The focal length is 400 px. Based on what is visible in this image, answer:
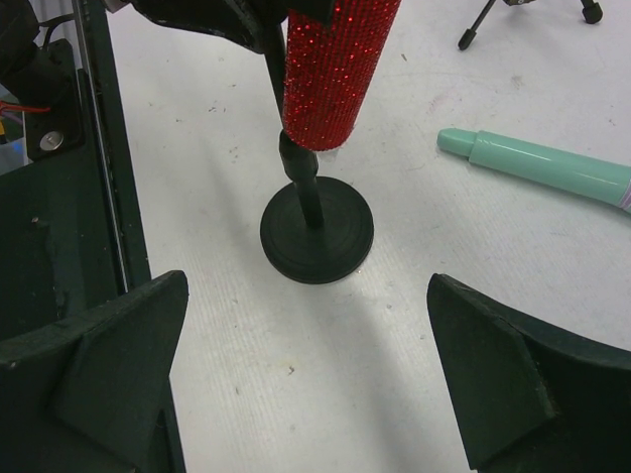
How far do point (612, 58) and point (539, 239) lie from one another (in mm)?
242

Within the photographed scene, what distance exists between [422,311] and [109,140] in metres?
0.413

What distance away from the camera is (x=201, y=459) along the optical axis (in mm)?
323

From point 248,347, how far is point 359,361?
9.9cm

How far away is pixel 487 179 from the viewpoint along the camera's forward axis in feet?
1.285

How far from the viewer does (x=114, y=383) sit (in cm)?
9.6

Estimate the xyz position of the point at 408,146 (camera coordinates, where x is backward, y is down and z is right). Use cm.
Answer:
(-41.9, -9.5, 9.9)

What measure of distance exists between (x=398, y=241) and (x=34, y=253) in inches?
15.08

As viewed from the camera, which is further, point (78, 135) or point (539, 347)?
point (78, 135)

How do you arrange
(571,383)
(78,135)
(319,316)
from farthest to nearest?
(78,135), (319,316), (571,383)

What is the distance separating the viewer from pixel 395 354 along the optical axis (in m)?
0.336

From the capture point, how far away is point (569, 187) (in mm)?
356

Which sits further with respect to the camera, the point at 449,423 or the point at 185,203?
the point at 185,203

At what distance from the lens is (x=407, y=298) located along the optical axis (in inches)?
13.97

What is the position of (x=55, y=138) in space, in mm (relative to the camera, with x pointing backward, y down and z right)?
(-477, -119, -316)

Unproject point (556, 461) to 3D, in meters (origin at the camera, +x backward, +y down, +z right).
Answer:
(-0.076, 0.043, 0.046)

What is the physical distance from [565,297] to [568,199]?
97 mm

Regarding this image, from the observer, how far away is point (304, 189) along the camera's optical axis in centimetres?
30.4

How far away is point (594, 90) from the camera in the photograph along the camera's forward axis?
418 millimetres

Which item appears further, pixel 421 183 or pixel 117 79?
pixel 117 79

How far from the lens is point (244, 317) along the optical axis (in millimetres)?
367

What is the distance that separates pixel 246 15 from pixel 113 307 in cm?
12.8

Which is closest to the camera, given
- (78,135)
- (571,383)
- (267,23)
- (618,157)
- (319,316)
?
(571,383)
